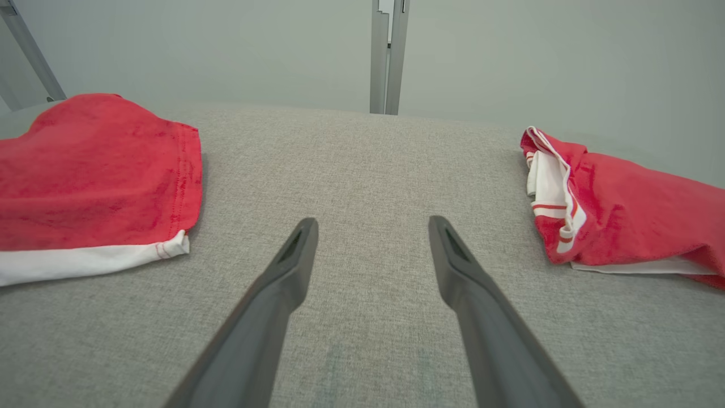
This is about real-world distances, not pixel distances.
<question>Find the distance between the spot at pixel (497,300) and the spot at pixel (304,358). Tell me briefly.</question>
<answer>The distance is about 120 mm.</answer>
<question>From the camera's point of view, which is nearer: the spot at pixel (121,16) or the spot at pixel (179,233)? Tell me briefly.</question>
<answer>The spot at pixel (179,233), I think.</answer>
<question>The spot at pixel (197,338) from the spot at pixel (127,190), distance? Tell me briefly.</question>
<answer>126 mm</answer>
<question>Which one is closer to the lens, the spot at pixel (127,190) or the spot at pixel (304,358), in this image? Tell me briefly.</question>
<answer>Going with the spot at pixel (304,358).</answer>
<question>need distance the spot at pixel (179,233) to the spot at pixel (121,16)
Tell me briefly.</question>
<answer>Around 835 mm, point to point.</answer>
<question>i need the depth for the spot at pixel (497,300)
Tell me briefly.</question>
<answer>I'd estimate 70 mm.</answer>
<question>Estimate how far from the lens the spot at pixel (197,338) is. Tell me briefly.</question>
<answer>157 mm, roughly.</answer>
